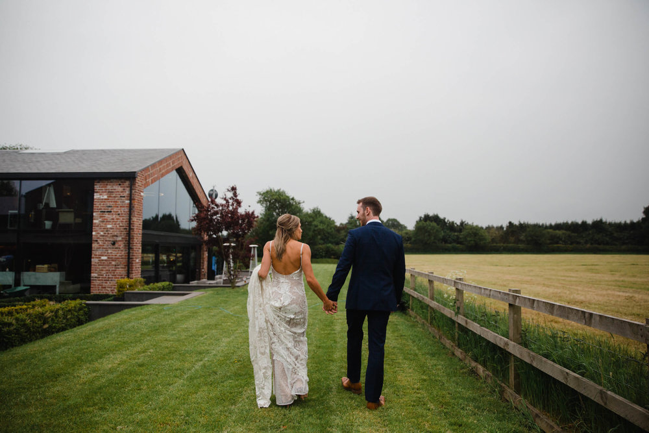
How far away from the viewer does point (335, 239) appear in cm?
6675

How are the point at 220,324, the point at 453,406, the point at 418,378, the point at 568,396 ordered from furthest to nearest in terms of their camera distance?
1. the point at 220,324
2. the point at 418,378
3. the point at 453,406
4. the point at 568,396

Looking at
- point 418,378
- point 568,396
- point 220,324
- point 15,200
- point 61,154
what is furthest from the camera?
point 61,154

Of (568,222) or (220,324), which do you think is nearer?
(220,324)

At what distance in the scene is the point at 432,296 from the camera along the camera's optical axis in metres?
6.50

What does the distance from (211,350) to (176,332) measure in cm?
143

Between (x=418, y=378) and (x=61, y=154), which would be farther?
(x=61, y=154)

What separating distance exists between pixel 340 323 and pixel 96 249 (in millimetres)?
9232

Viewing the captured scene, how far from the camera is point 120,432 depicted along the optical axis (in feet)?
9.41

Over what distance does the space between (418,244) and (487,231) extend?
17645 mm

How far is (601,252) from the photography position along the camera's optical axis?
3809cm

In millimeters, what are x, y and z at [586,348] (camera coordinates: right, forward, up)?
(2240, 2875, -1132)

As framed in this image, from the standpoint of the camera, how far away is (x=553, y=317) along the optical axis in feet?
31.9

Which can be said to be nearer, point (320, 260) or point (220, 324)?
point (220, 324)

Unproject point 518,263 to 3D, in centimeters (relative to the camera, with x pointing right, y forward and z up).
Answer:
(1962, 3394, -478)

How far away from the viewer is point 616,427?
2143 millimetres

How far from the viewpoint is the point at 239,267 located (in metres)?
15.1

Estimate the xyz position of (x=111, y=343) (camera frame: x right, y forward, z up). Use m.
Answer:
(-3.50, 5.52, -2.08)

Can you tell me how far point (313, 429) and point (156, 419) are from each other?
147 centimetres

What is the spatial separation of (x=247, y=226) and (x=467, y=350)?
431 inches

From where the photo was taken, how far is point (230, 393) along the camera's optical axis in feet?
12.3

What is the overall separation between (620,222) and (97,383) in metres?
46.0

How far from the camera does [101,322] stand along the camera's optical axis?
713 centimetres
